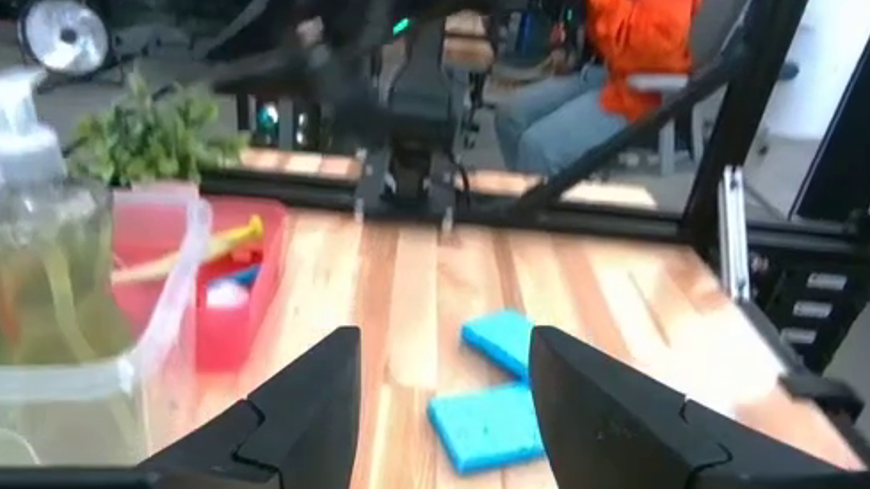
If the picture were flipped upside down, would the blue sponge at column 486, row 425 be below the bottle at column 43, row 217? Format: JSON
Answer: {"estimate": "no"}
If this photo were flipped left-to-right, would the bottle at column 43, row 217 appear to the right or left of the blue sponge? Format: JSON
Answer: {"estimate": "right"}
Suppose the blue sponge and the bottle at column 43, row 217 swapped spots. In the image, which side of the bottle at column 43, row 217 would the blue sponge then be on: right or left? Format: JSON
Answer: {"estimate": "left"}
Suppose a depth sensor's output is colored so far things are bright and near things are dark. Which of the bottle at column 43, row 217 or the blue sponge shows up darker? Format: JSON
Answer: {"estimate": "the bottle"}
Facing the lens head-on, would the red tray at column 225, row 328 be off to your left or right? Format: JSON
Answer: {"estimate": "right"}
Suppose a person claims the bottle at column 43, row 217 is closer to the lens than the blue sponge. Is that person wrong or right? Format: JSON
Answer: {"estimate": "right"}
